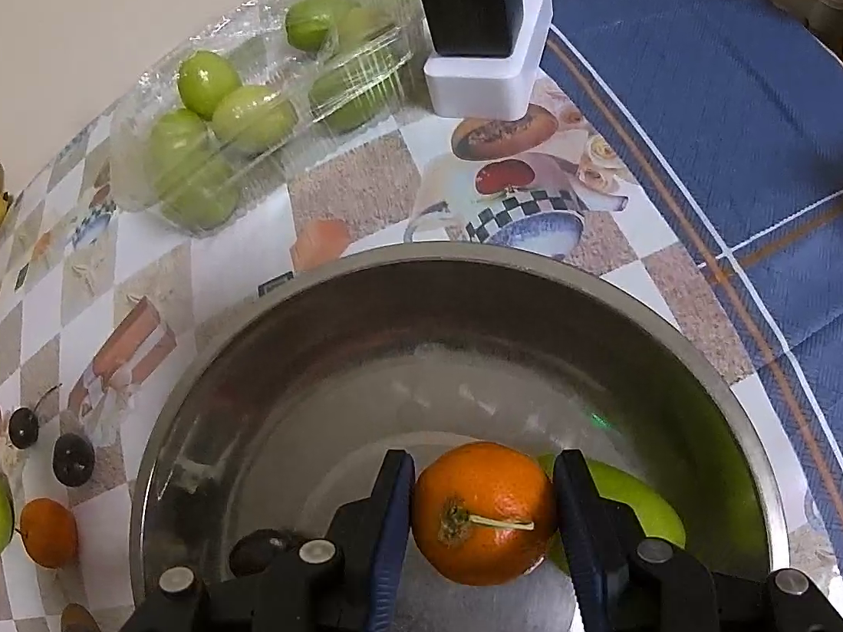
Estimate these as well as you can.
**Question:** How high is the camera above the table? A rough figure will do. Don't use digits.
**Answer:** seven inches

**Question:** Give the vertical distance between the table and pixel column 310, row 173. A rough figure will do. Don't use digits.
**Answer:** zero inches

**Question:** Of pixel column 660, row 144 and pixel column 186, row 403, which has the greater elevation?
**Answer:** pixel column 186, row 403

